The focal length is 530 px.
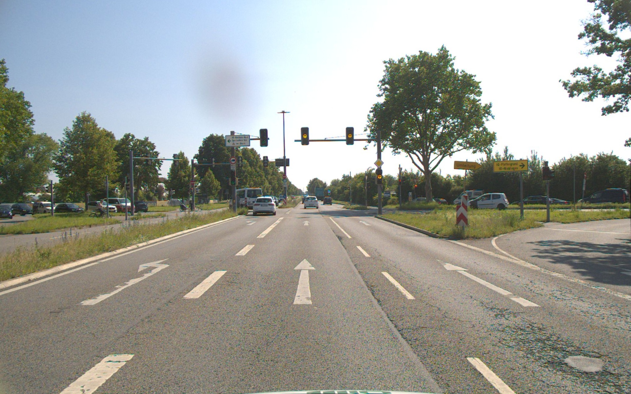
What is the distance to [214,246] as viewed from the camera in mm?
16630

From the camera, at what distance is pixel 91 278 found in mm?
10108

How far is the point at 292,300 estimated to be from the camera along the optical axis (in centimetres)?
801

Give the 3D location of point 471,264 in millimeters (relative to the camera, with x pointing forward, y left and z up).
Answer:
(12503, -3541, -1589)

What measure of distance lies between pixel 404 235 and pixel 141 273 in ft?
40.4

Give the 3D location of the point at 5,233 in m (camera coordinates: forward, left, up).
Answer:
(27.79, 16.50, -1.98)

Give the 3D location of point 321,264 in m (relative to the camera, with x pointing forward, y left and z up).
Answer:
(12.33, -0.01, -1.57)

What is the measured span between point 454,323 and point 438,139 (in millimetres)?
51090

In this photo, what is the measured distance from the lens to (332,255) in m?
14.3

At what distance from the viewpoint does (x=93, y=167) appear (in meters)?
55.8

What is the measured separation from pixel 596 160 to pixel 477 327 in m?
59.8

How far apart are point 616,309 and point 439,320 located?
2.83m

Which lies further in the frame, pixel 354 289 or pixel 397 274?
pixel 397 274

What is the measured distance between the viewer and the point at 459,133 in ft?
183

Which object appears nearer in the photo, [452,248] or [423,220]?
[452,248]

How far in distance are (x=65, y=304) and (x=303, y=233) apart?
1454 cm

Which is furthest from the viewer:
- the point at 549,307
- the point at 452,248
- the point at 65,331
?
the point at 452,248

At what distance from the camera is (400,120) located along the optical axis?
5427 centimetres

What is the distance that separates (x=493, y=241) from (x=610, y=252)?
3.98 m

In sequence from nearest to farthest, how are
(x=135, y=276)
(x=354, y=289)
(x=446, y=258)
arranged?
(x=354, y=289) → (x=135, y=276) → (x=446, y=258)

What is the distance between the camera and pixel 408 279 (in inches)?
400

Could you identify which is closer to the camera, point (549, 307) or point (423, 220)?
point (549, 307)

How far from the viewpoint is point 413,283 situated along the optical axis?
9734mm
